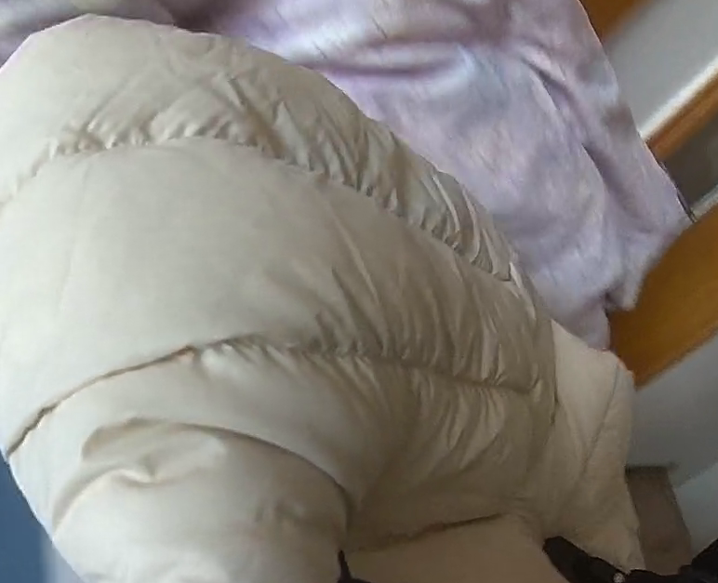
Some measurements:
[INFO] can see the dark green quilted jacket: NO
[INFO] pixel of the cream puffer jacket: <245, 317>
